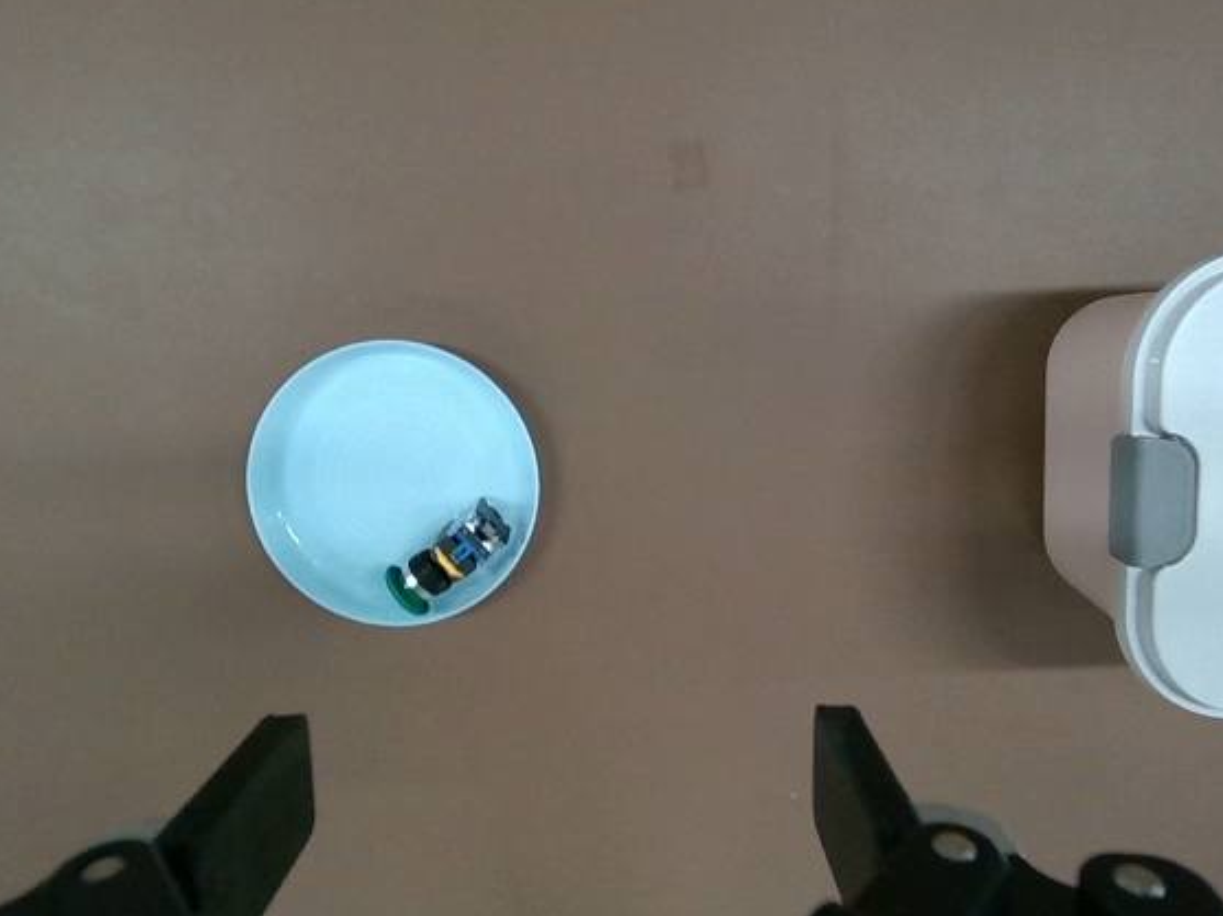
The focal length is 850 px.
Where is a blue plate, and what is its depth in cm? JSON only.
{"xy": [387, 433], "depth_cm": 55.2}
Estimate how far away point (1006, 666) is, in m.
0.581
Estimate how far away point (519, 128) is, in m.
0.531
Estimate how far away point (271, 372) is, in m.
0.548
